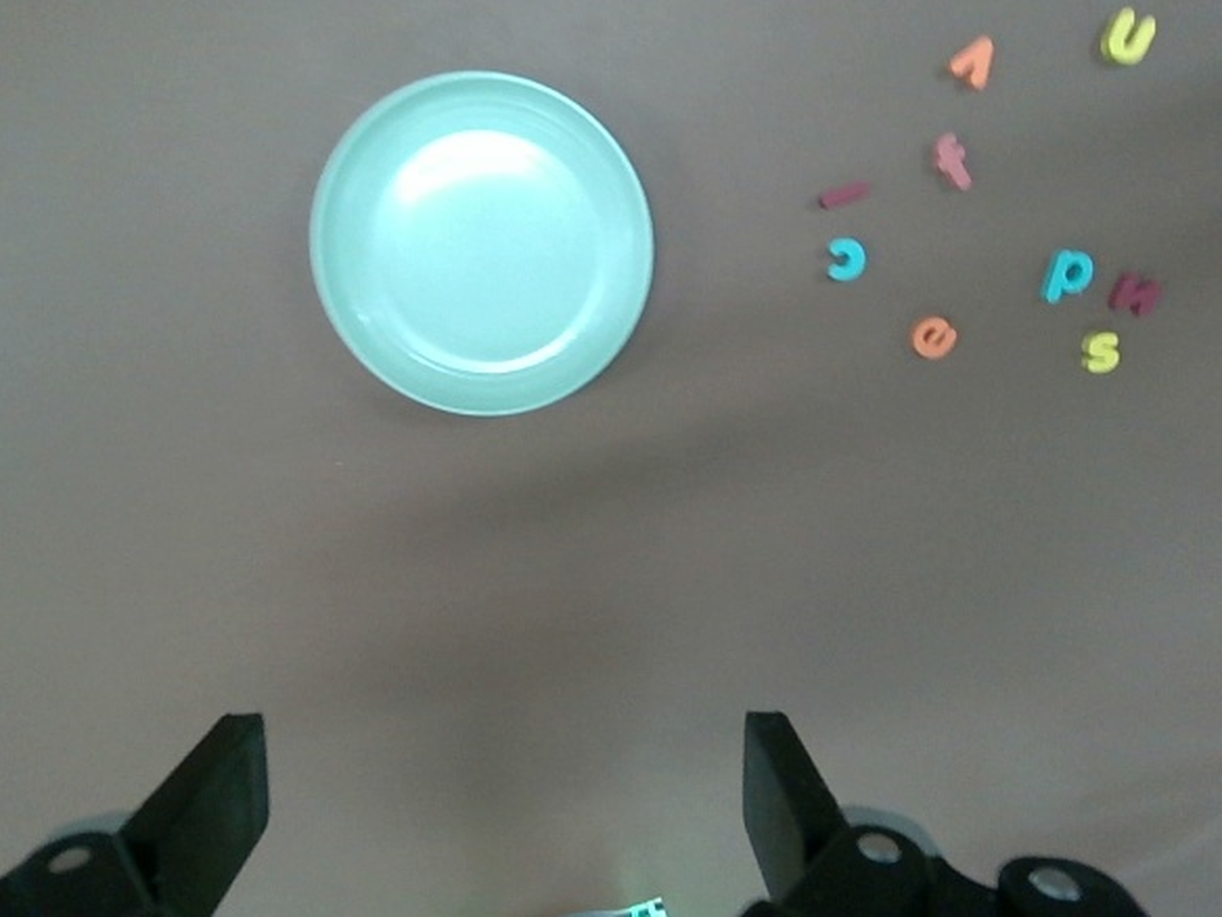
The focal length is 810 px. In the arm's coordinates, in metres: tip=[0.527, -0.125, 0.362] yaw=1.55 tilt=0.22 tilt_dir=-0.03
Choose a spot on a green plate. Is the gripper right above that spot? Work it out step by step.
Green plate: at (484, 248)
Going straight down, the gripper lands at: (542, 346)
Error right in the image ~ -0.034 m
Error up in the image ~ 0.061 m
Image right, in the arm's axes = (cos(yaw), sin(yaw)) = (cos(1.55), sin(1.55)) = (0.021, 1.000)
Image up, in the arm's axes = (-sin(yaw), cos(yaw)) = (-1.000, 0.021)
Move = error right * image right + error up * image up = -0.034 * (0.021, 1.000) + 0.061 * (-1.000, 0.021) = (-0.062, -0.033) m
Goal = tip + move = (0.527, -0.125) + (-0.062, -0.033) = (0.465, -0.158) m
Length of the move = sqrt((-0.062)**2 + (-0.033)**2) = 0.070 m
Lined up (within 0.02 m)? 0.070 >= 0.02, so no
